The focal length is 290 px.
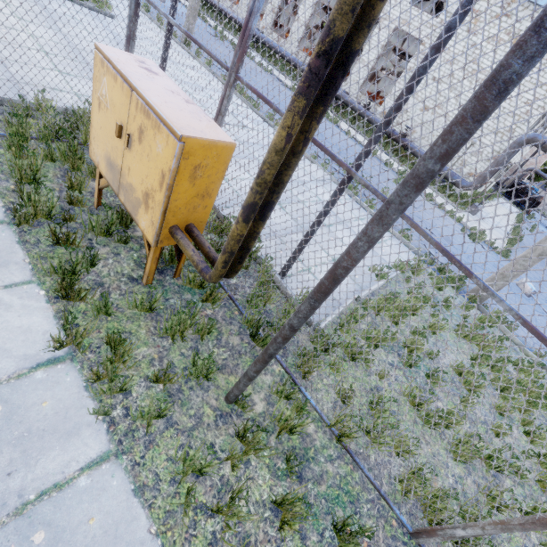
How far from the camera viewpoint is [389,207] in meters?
1.55

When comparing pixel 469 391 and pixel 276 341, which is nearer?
pixel 276 341

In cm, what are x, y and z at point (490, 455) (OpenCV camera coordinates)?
(330, 277, 429)

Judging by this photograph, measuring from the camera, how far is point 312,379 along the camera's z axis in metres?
3.89

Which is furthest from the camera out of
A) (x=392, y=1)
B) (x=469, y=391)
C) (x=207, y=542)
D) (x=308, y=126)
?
(x=392, y=1)

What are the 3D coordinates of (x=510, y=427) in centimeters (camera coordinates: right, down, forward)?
(390, 254, 464)

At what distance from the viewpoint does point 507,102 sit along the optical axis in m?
20.2

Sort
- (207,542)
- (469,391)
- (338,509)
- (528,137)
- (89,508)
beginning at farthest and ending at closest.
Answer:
(528,137) → (469,391) → (338,509) → (207,542) → (89,508)

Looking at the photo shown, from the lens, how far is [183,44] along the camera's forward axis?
13.9 metres

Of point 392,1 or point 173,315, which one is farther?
point 392,1

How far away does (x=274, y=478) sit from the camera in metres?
2.84

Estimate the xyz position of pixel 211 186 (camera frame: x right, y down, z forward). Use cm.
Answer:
(-66, -93, 307)

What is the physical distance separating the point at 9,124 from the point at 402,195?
5531 millimetres

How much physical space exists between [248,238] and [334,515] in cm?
290

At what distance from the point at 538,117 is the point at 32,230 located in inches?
1138

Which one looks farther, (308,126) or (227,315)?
(227,315)

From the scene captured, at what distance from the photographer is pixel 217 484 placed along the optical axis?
8.55 ft

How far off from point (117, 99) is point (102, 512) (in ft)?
12.2

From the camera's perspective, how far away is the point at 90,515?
2.13 m

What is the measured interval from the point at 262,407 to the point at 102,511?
5.39 ft

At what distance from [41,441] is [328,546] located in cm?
268

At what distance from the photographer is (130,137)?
2960 millimetres

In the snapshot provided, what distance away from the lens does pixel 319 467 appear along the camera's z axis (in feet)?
10.2
